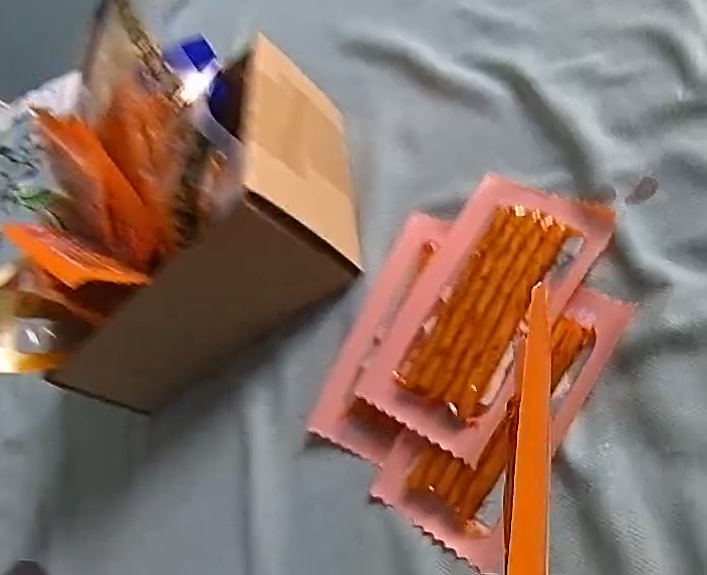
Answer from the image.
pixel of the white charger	No white charger in this image
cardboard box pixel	column 236, row 278
